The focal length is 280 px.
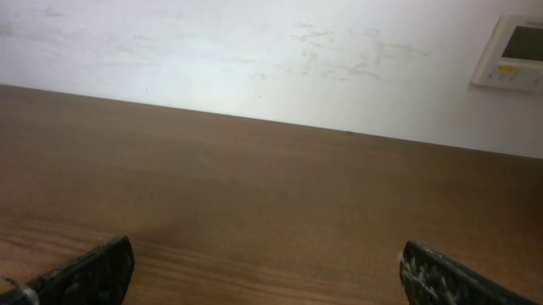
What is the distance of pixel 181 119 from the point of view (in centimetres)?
59.1

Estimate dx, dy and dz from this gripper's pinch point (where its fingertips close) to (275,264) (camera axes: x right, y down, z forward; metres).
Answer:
(0.007, 0.086, 0.201)

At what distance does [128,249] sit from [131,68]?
0.62 metres

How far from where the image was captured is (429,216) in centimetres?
39.3

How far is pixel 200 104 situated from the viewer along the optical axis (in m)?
0.63

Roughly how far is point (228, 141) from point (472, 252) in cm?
40.8

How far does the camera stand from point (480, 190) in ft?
1.53

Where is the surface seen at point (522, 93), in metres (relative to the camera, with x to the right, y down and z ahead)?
(0.505, -0.117, 0.545)

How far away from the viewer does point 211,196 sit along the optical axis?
383mm

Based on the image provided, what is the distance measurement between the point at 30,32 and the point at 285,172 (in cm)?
64.0

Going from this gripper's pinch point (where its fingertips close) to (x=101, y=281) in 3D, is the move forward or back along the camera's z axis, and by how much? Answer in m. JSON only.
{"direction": "back", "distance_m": 0.017}

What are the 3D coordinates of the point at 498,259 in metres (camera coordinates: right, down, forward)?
(0.281, 0.132, 0.334)

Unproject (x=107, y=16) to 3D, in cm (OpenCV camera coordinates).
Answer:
(-33.5, -28.1, 56.5)

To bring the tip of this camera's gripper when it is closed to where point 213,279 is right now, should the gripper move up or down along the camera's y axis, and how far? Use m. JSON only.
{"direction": "down", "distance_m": 0.092}

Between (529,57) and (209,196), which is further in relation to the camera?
(529,57)

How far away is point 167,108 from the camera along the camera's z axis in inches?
24.96

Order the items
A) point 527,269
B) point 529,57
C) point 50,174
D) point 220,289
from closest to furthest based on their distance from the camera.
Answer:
point 220,289 → point 527,269 → point 50,174 → point 529,57

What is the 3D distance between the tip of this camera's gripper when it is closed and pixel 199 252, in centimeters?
23.0

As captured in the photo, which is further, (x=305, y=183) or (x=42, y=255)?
(x=305, y=183)

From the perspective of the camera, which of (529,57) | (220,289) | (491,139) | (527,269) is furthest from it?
(491,139)

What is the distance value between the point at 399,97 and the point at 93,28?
66.3cm

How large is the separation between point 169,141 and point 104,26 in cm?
30.3

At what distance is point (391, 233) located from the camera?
0.36m

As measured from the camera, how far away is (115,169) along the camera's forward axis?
0.41m

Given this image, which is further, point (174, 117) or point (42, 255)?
point (174, 117)

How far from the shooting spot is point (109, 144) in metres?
0.47

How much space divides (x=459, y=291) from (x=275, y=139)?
49.0 cm
